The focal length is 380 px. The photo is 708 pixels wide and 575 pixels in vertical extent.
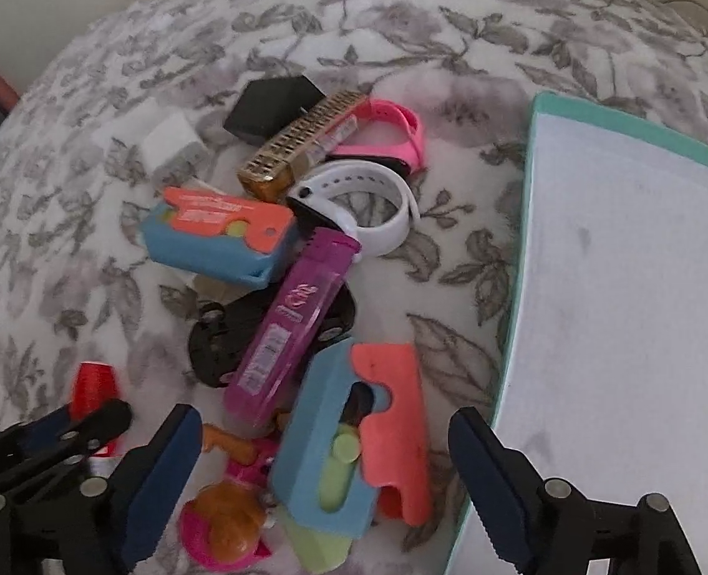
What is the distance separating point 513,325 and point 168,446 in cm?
11.3

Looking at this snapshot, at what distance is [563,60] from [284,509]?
29.9 cm

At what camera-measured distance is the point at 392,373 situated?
13.8 cm

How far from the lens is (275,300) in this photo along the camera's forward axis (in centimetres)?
13.9

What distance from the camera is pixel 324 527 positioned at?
0.107 meters

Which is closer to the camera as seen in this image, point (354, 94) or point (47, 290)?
point (354, 94)

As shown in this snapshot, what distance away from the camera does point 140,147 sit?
0.217 m

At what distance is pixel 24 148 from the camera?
34.7cm

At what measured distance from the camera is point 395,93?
206 millimetres

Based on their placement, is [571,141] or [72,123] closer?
[571,141]

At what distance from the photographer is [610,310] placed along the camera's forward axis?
0.143 m

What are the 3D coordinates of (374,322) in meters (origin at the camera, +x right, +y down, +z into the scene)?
(0.009, 0.015, 0.167)

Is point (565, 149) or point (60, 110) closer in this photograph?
point (565, 149)

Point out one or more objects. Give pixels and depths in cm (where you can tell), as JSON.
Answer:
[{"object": "blue-and-orange toy", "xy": [353, 439], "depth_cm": 12.3}, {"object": "teal-rimmed tray", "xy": [659, 333]}]

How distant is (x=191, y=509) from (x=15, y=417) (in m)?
0.211

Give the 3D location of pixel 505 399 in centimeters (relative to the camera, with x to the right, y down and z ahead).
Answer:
(6.1, 4.4, 14.1)

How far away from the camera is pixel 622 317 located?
140 mm
